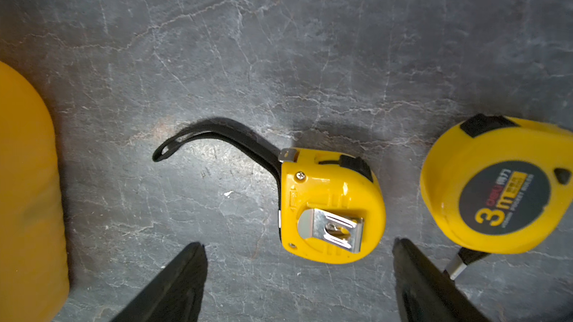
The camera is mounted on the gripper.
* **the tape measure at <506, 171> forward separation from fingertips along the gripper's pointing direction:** 2.0 cm
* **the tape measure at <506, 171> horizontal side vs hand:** right
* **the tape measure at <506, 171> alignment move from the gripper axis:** 8.5 cm to the right / 2.7 cm up
